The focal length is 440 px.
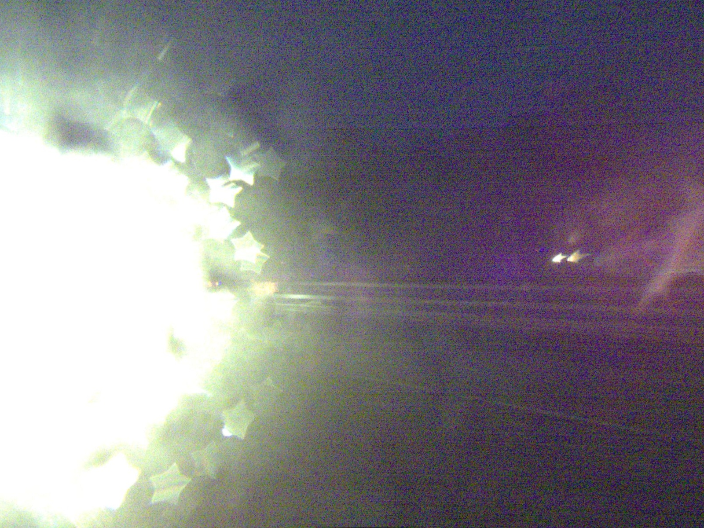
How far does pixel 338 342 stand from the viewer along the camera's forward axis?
38818 mm

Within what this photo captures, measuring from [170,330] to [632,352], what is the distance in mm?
12685

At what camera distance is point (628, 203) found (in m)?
30.3

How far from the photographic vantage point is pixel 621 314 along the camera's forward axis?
883 cm

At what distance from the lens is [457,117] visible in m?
1.51

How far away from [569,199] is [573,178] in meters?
2.23

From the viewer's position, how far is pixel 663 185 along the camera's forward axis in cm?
2970

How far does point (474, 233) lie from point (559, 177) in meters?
8.05

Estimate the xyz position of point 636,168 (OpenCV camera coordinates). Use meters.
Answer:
(23.63, -7.71, 35.31)

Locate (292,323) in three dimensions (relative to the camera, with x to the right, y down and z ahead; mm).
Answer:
(-2138, 2098, 16007)

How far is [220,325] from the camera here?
16.2 meters

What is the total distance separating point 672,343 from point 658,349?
0.62 metres

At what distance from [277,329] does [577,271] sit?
29.5 meters

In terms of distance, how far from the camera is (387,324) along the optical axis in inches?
557

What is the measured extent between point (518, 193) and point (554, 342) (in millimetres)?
36432

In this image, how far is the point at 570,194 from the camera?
121 feet

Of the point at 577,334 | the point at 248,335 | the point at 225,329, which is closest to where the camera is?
the point at 577,334

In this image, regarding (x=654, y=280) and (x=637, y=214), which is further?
(x=637, y=214)

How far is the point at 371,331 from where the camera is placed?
13.2m

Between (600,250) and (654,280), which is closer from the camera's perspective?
(654,280)

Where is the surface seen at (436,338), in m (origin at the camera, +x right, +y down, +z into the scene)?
(2.26, 1.94, 11.65)

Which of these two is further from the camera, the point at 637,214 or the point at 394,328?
the point at 637,214

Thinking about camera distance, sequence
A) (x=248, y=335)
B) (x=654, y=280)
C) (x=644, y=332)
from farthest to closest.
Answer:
1. (x=248, y=335)
2. (x=654, y=280)
3. (x=644, y=332)
